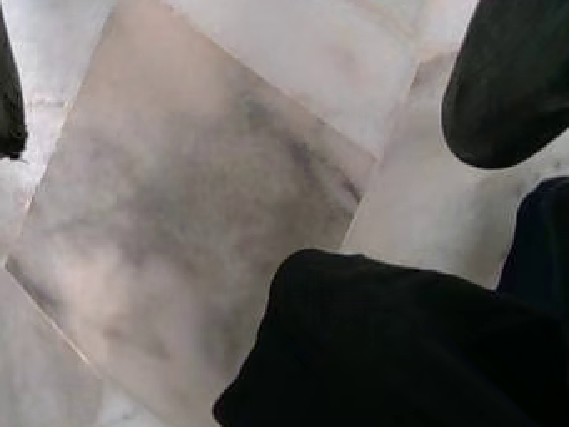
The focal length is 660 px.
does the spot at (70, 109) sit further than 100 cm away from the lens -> No
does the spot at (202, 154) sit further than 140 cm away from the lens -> No
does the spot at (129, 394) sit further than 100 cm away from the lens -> No
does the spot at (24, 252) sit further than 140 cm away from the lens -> No
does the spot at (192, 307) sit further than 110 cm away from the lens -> No
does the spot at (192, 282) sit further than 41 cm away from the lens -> Yes
